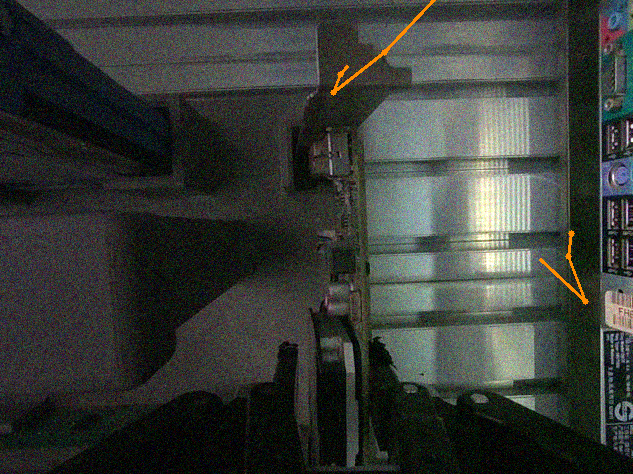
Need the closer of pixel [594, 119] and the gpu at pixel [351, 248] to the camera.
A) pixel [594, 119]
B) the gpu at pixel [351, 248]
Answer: B)
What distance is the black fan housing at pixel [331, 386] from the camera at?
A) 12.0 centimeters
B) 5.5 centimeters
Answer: A)
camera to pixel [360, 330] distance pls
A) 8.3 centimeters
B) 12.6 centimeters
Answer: B)
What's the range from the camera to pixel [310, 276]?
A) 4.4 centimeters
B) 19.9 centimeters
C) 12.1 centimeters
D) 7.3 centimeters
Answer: B)
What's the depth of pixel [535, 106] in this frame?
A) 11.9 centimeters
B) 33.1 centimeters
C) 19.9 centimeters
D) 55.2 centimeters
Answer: C)
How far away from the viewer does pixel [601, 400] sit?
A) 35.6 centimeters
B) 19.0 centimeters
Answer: B)
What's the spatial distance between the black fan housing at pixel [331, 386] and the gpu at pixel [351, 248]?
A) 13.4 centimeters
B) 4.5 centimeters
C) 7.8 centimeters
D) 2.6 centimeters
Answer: B)
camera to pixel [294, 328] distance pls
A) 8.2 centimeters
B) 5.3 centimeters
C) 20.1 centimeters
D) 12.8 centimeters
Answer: C)
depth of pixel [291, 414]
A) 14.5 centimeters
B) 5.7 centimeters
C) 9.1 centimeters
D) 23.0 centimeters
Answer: C)
